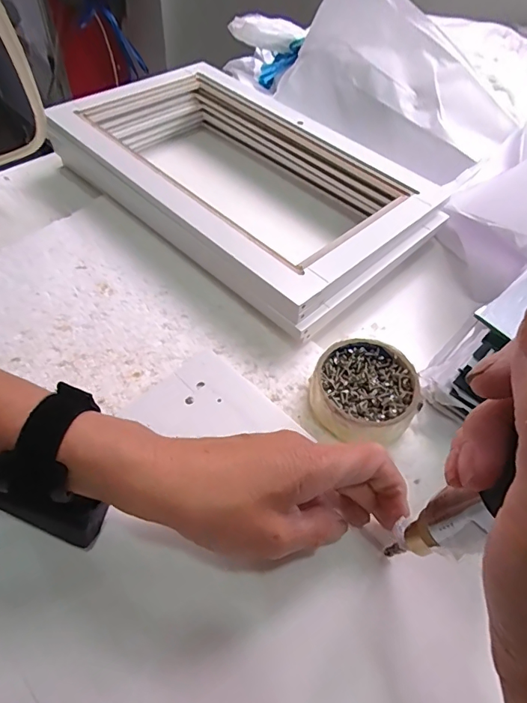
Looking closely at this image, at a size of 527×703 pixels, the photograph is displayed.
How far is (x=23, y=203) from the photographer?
0.557 m

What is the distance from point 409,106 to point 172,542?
0.572m

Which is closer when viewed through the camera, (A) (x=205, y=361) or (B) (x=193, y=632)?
(B) (x=193, y=632)

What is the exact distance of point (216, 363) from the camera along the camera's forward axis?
392 mm

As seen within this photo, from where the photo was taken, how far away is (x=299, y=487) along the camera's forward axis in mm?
236

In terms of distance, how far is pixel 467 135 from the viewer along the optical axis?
549mm

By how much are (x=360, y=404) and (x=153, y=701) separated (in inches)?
8.98

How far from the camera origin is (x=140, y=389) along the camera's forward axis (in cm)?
37.3

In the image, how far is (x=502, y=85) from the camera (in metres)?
0.579

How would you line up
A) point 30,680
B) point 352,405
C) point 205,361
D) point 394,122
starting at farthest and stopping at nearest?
point 394,122 → point 205,361 → point 352,405 → point 30,680

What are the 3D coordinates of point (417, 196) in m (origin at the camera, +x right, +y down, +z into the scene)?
(0.167, -0.168, 0.478)

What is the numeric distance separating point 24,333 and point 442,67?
580 millimetres

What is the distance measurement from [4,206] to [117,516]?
0.449 meters

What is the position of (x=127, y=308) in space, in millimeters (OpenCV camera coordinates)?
(-133, -42, 430)

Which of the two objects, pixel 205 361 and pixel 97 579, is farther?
pixel 205 361

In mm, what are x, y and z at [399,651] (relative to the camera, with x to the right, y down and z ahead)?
(81, 178, 262)

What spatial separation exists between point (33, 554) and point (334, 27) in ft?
2.172

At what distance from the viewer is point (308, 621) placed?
26.7 cm

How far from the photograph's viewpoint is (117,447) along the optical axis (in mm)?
229

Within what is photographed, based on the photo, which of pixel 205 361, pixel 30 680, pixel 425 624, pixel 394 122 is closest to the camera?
pixel 30 680

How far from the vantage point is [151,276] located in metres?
0.452

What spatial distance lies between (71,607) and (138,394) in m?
0.159

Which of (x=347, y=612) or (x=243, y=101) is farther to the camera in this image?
(x=243, y=101)
